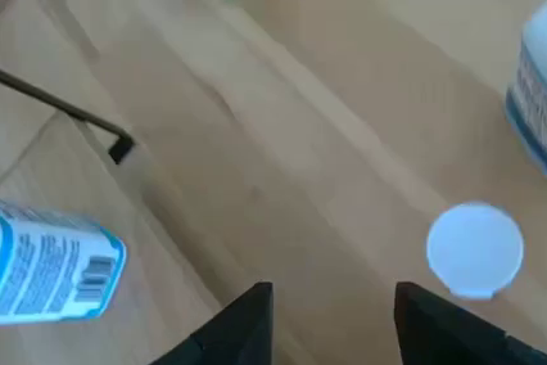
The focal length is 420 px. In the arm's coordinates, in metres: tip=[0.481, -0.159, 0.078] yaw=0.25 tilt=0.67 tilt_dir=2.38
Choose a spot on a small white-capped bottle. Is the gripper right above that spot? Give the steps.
Small white-capped bottle: at (4, 264)
Going straight down, the gripper lands at: (398, 304)
Error right in the picture ~ -0.109 m
Error up in the picture ~ 0.011 m
Picture right, in the arm's axes = (cos(yaw), sin(yaw)) = (cos(0.25), sin(0.25)) = (0.969, 0.247)
Picture up, in the arm's axes = (-sin(yaw), cos(yaw)) = (-0.247, 0.969)
Move = error right * picture right + error up * picture up = -0.109 * (0.969, 0.247) + 0.011 * (-0.247, 0.969) = (-0.108, -0.016) m
Target = tip + move = (0.481, -0.159) + (-0.108, -0.016) = (0.373, -0.175) m
Distance to move = sqrt((-0.108)**2 + (-0.016)**2) = 0.109 m
Lined up (within 0.02 m)? 0.109 >= 0.02, so no
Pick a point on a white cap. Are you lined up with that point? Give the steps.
White cap: at (475, 237)
Going straight down, the gripper lands at: (398, 304)
Error right in the picture ~ 0.034 m
Error up in the picture ~ 0.018 m
Picture right, in the arm's axes = (cos(yaw), sin(yaw)) = (cos(0.25), sin(0.25)) = (0.969, 0.247)
Picture up, in the arm's axes = (-sin(yaw), cos(yaw)) = (-0.247, 0.969)
Move = error right * picture right + error up * picture up = 0.034 * (0.969, 0.247) + 0.018 * (-0.247, 0.969) = (0.029, 0.026) m
Target = tip + move = (0.481, -0.159) + (0.029, 0.026) = (0.510, -0.133) m
Distance to move = sqrt(0.029**2 + 0.026**2) = 0.039 m
Lined up (within 0.02 m)? 0.039 >= 0.02, so no
